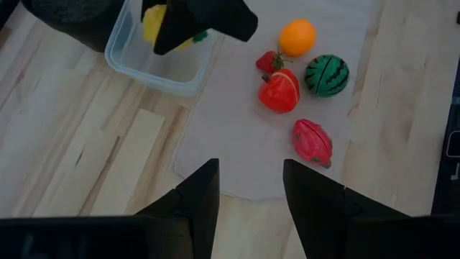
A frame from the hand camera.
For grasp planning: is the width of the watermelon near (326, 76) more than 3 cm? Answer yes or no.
Yes

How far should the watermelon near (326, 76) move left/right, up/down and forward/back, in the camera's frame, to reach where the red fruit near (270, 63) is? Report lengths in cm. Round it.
Left 7 cm, up 3 cm and forward 3 cm

